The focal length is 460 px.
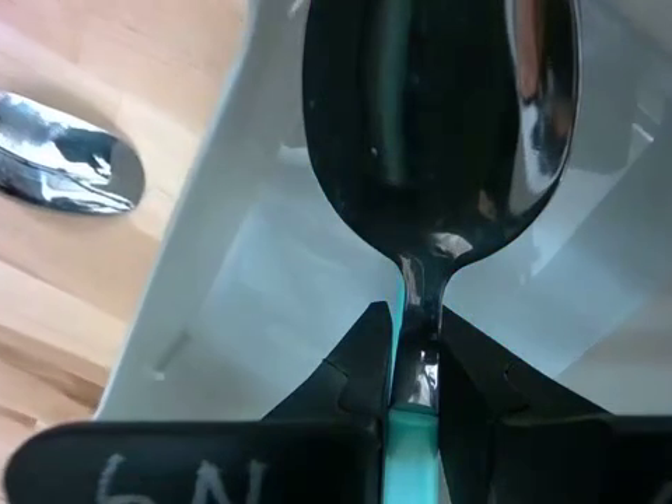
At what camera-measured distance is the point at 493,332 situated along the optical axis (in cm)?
15.4

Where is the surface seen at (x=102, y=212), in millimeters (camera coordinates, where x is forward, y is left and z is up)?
(160, 78, 14)

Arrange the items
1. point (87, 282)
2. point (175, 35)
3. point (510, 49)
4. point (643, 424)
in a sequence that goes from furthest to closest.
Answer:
point (87, 282) > point (175, 35) > point (510, 49) > point (643, 424)

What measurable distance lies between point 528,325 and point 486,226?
7.8 centimetres

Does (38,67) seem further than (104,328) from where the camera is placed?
No

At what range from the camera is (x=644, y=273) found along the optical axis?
0.132 m

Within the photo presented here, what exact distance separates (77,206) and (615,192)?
16.9cm

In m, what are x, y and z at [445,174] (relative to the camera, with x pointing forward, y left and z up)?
(0.086, -0.021, 0.015)

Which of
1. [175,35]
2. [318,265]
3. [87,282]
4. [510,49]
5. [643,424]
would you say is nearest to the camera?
[643,424]

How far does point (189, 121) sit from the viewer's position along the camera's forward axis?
0.138m

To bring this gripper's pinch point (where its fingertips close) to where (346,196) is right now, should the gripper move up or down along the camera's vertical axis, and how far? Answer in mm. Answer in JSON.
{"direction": "up", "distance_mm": 29}

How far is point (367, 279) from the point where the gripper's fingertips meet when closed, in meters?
0.048

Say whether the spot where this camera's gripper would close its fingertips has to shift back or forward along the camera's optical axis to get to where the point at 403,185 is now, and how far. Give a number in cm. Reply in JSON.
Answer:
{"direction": "back", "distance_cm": 2.1}

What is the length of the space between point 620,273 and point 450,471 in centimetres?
9.2

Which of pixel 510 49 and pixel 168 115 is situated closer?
pixel 510 49

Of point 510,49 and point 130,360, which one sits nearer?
point 510,49

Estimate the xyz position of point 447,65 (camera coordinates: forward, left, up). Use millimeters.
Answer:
(80, -20, 34)

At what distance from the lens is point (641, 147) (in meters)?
0.115

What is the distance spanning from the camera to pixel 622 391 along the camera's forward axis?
0.157 meters

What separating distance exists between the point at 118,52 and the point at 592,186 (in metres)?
0.139

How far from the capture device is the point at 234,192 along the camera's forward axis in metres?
0.147

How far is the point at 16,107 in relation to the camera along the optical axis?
0.142 metres

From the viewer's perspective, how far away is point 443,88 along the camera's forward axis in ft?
0.266

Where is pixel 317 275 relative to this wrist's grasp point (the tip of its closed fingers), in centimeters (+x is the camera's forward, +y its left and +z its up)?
(5.0, 2.5, 1.0)

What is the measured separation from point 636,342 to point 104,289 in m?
0.191

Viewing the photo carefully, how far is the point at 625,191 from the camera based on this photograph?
0.122 metres

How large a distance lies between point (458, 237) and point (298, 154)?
0.066 metres
